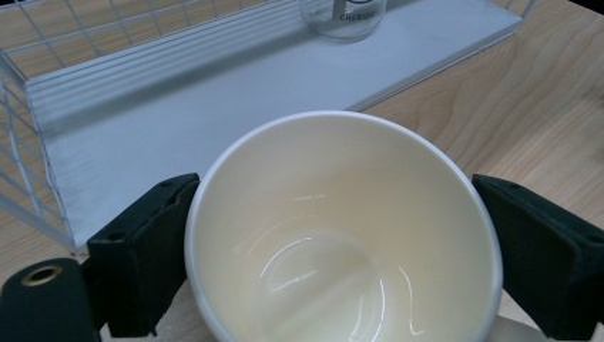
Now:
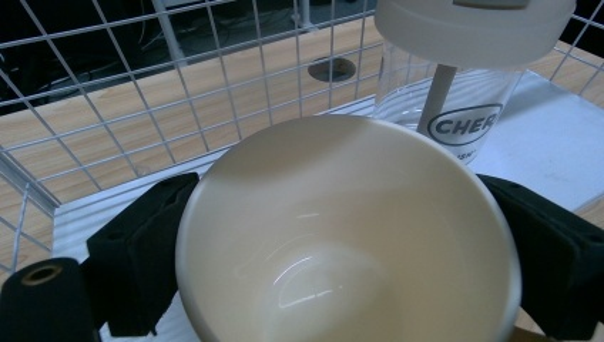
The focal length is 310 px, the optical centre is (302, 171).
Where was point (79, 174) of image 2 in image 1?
[39, 63]
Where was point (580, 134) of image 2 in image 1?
[460, 13]
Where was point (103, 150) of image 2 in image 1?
[58, 45]
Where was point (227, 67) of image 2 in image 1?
out of view
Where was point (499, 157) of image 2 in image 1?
[400, 28]
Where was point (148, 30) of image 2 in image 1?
out of view
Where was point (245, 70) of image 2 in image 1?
out of view
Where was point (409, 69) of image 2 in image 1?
out of view
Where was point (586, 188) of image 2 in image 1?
[458, 45]
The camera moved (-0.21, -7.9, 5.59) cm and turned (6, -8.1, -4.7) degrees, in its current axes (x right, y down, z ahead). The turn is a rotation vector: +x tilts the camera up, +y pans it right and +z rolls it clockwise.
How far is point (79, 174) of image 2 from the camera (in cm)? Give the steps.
Same point in image 1: (39, 63)
Lens distortion: small
Corrected for the turn = (39, 63) rotated by (-6, 8.1, 4.7) degrees = (120, 90)
Parallax in y = 90 - 174 = -84 px
Pixels from centre = 90 - 171 = -81 px
Depth = (focal length · move down - pixels from centre · move ahead) / parallax = (310 · (-7.9) - (-81) · 5.59) / (-84) = (-2449 - (-452.79)) / (-84) = -1996.21 / (-84) = 23.8 cm
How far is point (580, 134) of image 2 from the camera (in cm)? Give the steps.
Same point in image 1: (460, 13)
Lens distortion: small
Corrected for the turn = (460, 13) rotated by (-6, 8.1, 4.7) degrees = (523, 56)
Parallax in y = 56 - 134 = -78 px
Pixels from centre = 56 - 171 = -115 px
Depth = (focal length · move down - pixels from centre · move ahead) / parallax = (310 · (-7.9) - (-115) · 5.59) / (-78) = (-2449 - (-642.85)) / (-78) = -1806.15 / (-78) = 23.2 cm
